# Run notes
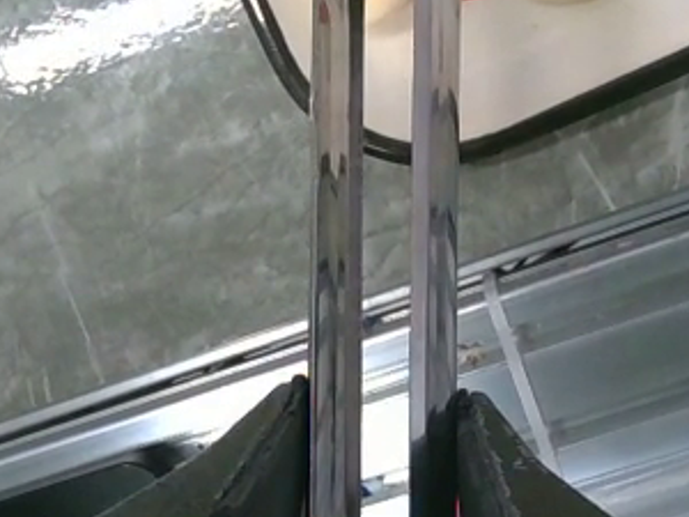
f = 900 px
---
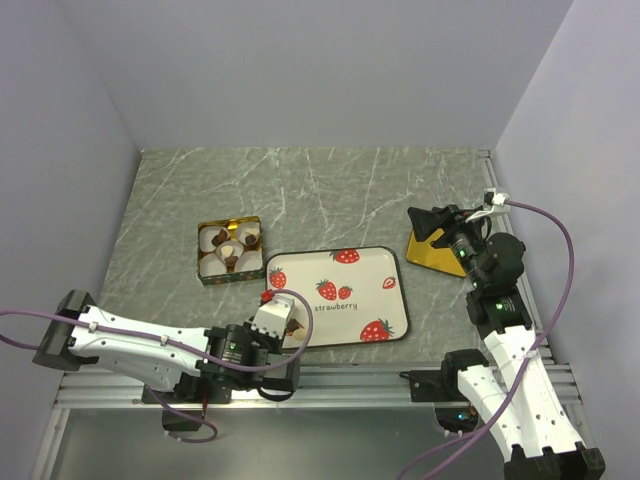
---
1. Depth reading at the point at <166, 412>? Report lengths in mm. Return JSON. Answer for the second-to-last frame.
{"value_mm": 268}
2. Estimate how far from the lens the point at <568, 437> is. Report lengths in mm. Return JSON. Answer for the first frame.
{"value_mm": 251}
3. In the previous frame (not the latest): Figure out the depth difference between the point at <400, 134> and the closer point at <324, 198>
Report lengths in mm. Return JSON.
{"value_mm": 92}
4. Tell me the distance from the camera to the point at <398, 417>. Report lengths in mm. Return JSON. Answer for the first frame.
{"value_mm": 257}
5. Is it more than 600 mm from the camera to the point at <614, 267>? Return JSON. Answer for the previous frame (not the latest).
{"value": false}
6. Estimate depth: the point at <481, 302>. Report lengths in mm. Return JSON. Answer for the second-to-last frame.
{"value_mm": 248}
